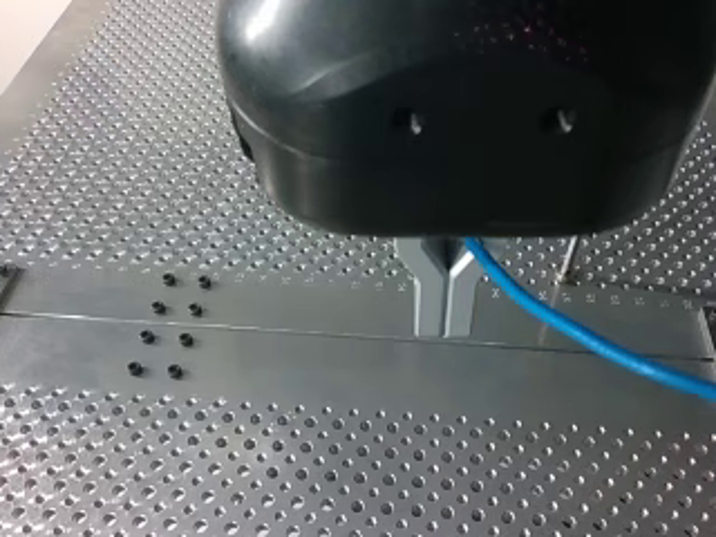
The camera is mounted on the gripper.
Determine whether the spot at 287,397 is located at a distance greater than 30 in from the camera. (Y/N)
N.

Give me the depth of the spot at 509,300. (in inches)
I'd say 22.3 in.

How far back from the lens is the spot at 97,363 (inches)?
The spot at 97,363 sits about 20.9 in away.

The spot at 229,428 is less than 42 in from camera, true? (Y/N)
Y.

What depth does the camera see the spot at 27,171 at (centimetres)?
Maybe 68.3 cm.

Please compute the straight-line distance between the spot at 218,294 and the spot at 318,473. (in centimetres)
I get 18.5 cm.

